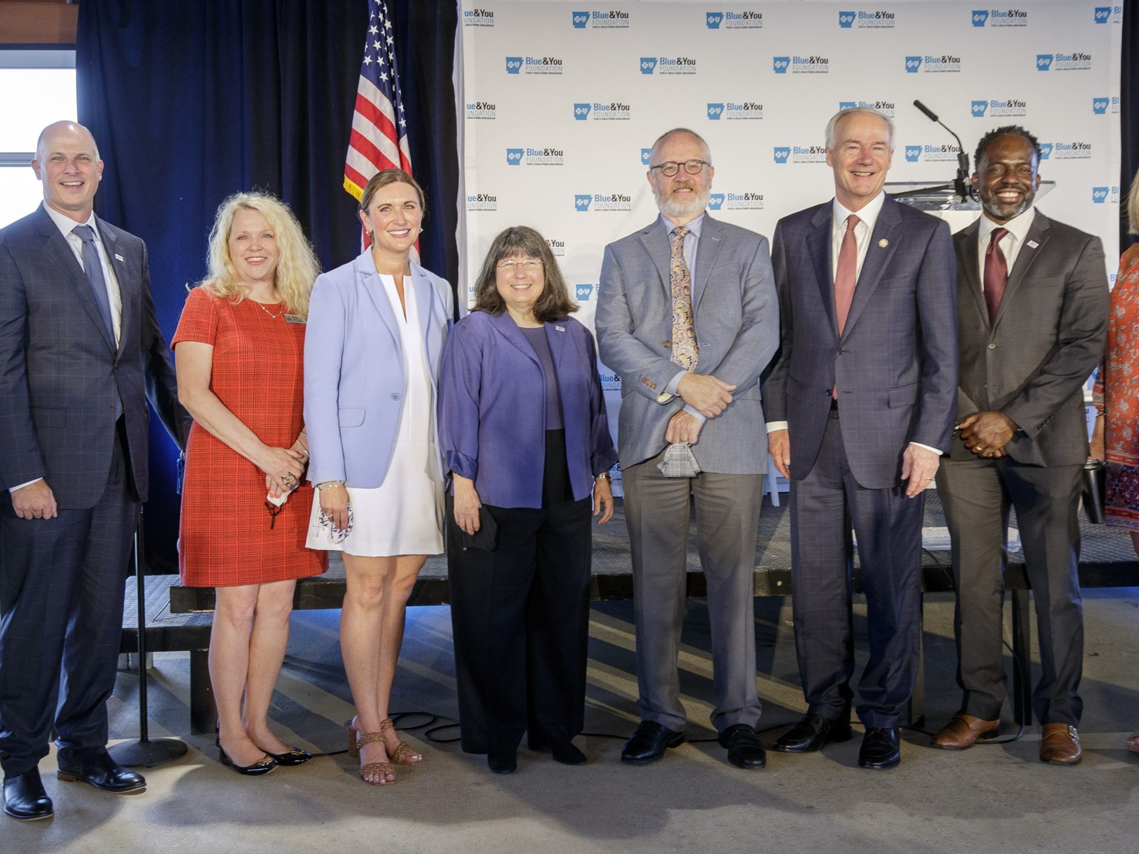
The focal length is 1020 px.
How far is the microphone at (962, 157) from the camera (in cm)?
355.7
